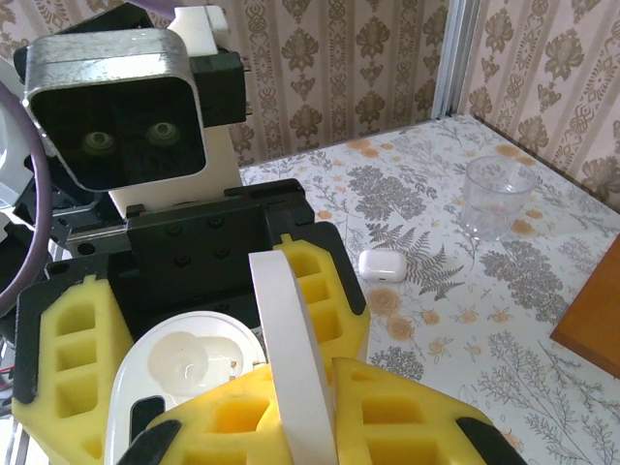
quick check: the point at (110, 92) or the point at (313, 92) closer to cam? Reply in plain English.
That would be the point at (110, 92).
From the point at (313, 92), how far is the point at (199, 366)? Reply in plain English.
About 70 cm apart.
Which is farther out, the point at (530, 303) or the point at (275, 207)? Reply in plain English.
The point at (530, 303).
